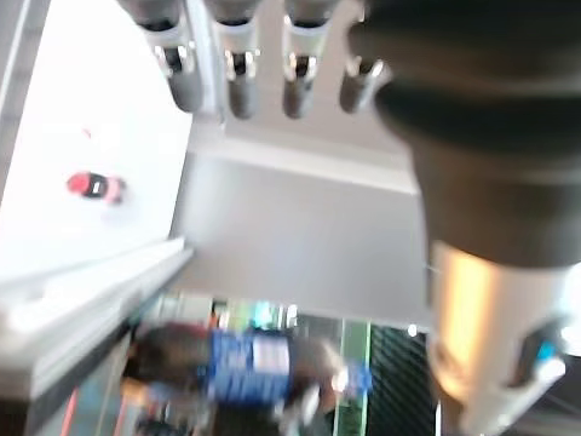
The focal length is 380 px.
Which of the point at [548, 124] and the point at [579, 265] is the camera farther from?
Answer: The point at [579, 265]
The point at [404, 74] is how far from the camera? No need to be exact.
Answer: Around 9 centimetres
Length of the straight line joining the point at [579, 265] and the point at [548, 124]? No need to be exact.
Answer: Around 4 centimetres
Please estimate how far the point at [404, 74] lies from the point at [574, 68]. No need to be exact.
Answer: Around 3 centimetres
